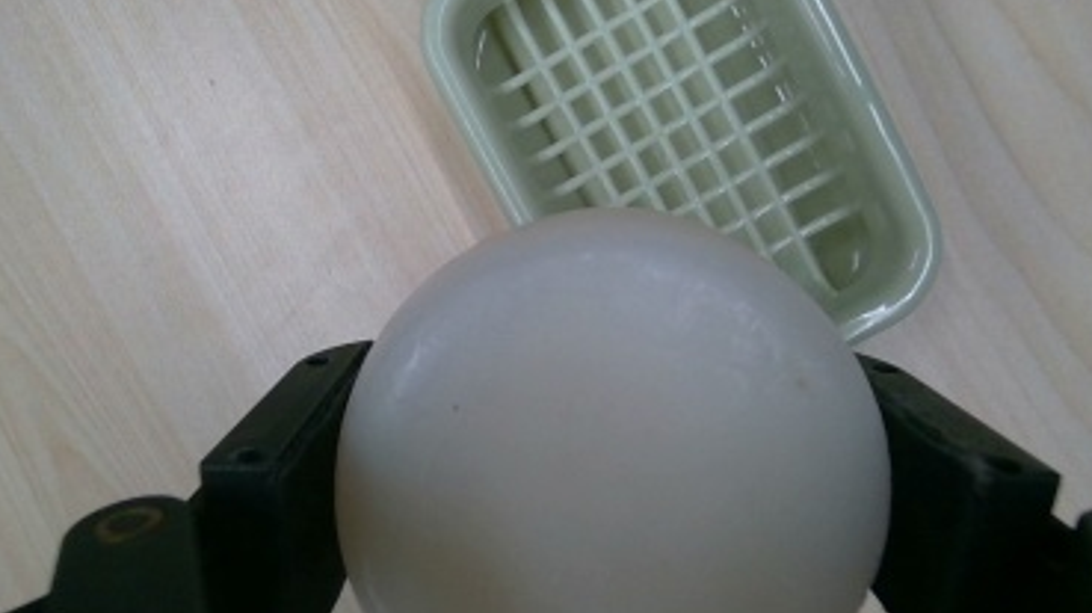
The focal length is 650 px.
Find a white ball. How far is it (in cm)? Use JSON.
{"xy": [614, 454], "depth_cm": 7.0}
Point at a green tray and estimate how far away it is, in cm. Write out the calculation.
Pixel: (892, 217)
Endpoints: (423, 15), (922, 193)
Size in pixels = sqrt((922 - 423)**2 + (193 - 15)**2) = 530 px
Actual size ~ 12.0 cm
Distance = focal length * actual size / size in pixels = 650 * 12.0 / 530 = 14.7 cm
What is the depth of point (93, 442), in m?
0.20
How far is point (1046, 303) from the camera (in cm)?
17.5
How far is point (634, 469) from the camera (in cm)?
7.0
